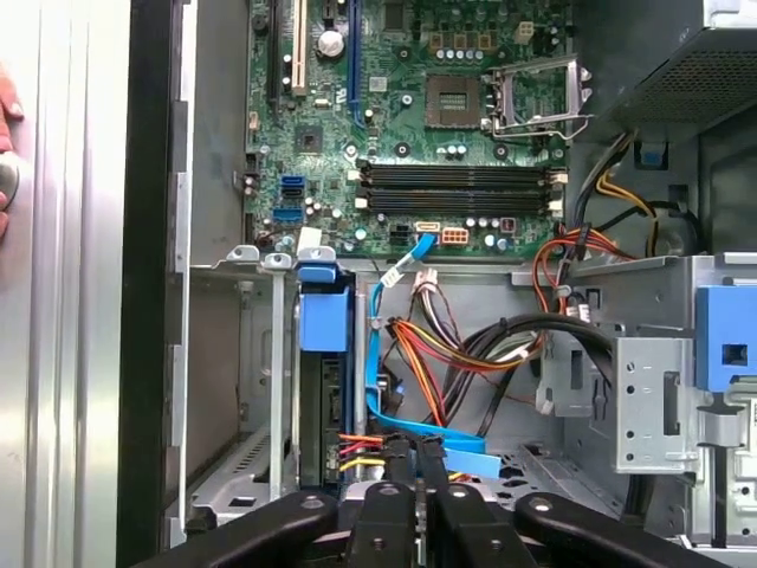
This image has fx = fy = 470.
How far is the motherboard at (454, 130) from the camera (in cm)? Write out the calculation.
Real span ≈ 24.9 cm
Edge pixels: (247, 130), (576, 130)
Apparent span = 576 - 247 = 329 px
Distance from the camera = focal length * real span / apparent span = 470 * 24.9 / 329 = 35.6 cm
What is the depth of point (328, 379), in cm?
22.0
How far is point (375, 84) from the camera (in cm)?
36.3
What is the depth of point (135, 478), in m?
0.199
